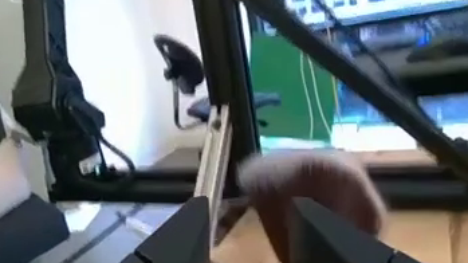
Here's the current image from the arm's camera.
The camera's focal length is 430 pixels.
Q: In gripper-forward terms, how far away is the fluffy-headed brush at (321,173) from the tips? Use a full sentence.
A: The approach-axis offset between the TCP and the fluffy-headed brush at (321,173) is 40 mm.
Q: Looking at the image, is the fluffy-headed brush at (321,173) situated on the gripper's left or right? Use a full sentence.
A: Aligning the TCP with the fluffy-headed brush at (321,173) requires a shift to the right.
